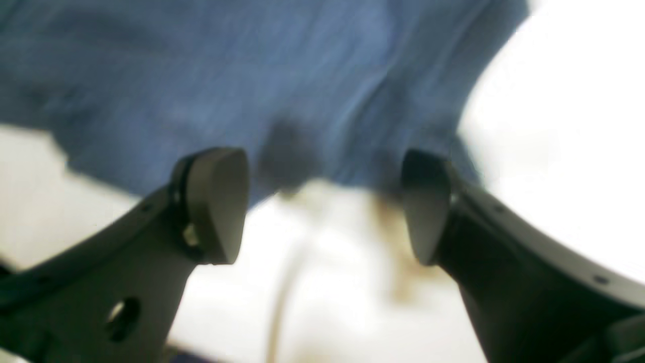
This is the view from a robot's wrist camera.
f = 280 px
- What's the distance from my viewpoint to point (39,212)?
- 248 millimetres
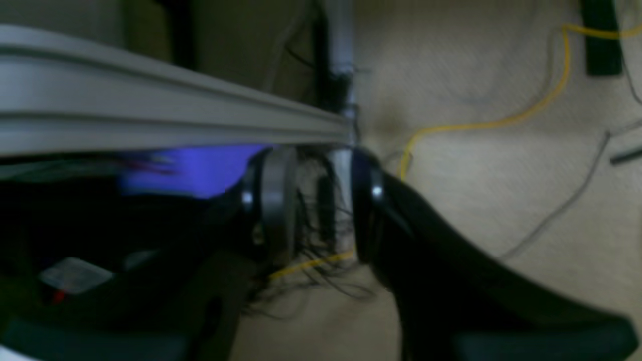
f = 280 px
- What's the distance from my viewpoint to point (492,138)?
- 744 millimetres
